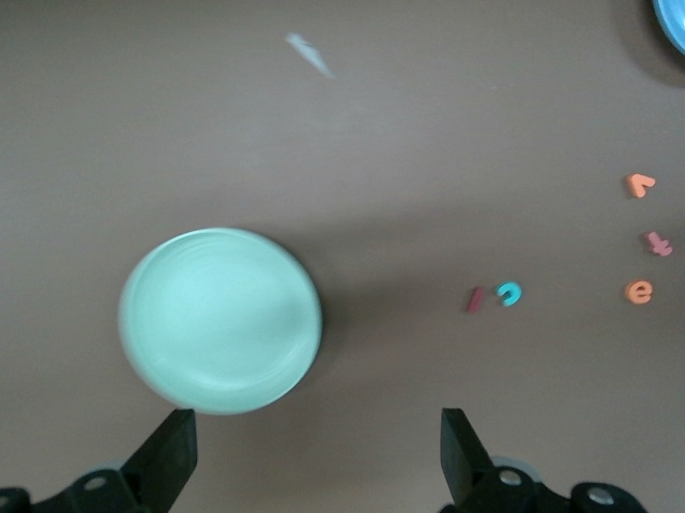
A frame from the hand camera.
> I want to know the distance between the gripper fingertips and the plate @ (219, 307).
30.1 cm
